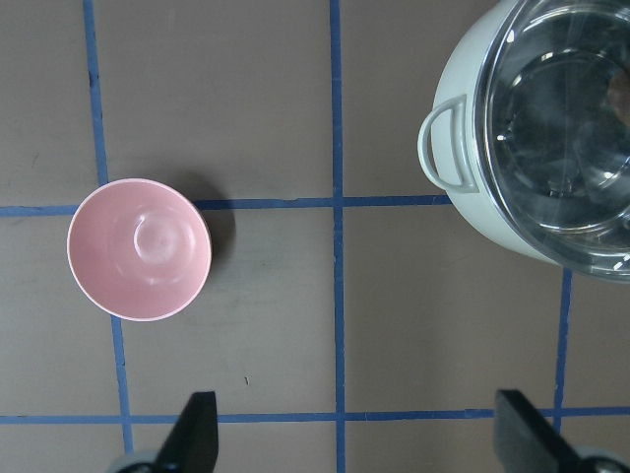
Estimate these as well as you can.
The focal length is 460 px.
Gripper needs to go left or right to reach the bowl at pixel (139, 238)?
Left.
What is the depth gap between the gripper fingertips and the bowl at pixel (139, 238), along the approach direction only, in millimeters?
313 mm from the fingertips.
